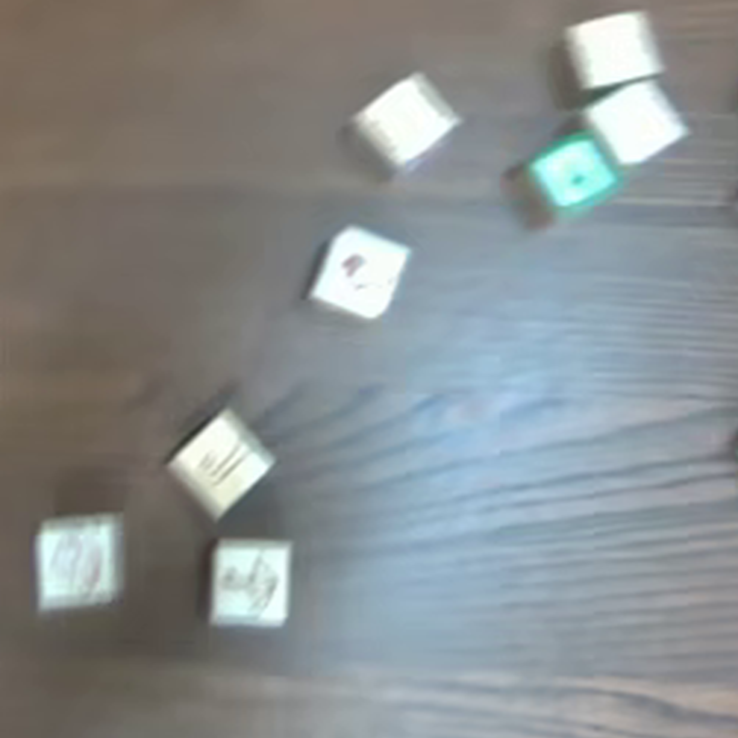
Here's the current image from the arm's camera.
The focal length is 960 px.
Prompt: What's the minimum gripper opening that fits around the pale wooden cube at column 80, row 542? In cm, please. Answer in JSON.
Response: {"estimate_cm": 3.4}

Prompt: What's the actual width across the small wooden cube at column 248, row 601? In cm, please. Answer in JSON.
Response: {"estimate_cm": 3.1}

